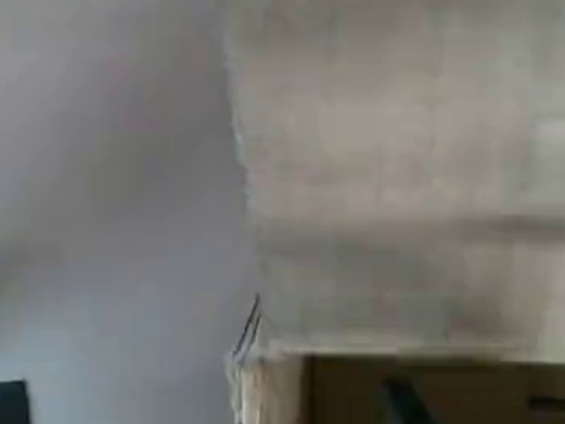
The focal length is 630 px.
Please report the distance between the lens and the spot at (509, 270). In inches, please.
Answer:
Approximately 6.0 inches.
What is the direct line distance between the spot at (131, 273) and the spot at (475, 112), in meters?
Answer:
About 0.266 meters apart.
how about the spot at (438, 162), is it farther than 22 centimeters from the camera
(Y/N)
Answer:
N.
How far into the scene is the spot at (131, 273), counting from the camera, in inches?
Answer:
The camera is 14.0 inches from the spot at (131, 273).
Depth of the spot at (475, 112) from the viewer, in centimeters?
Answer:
That's 12.9 centimeters.
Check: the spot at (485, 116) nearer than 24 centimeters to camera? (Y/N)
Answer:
Y.
